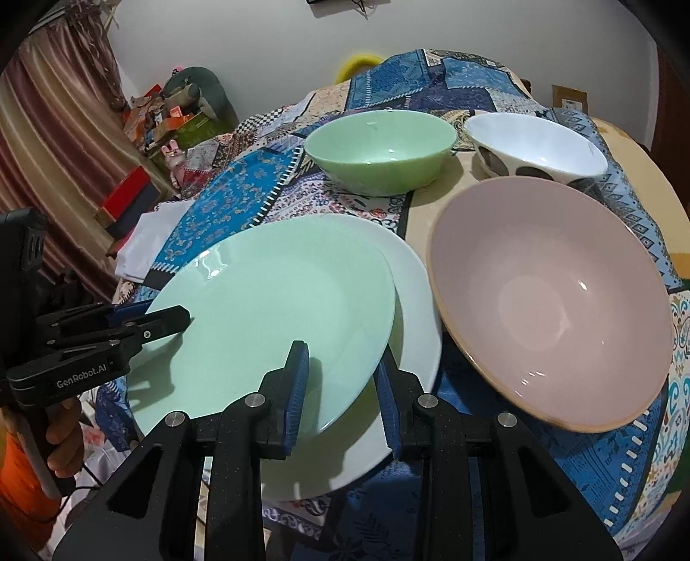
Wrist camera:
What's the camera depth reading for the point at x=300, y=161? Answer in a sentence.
From the lens, the point at x=300, y=161 is about 35.1 cm away.
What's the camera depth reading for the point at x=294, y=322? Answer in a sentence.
From the lens, the point at x=294, y=322 is about 15.1 cm away.
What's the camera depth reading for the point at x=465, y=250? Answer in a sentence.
From the lens, the point at x=465, y=250 is about 13.7 cm away.
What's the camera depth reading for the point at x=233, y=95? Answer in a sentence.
From the lens, the point at x=233, y=95 is about 133.9 cm away.
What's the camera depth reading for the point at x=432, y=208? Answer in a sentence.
From the lens, the point at x=432, y=208 is about 19.9 cm away.
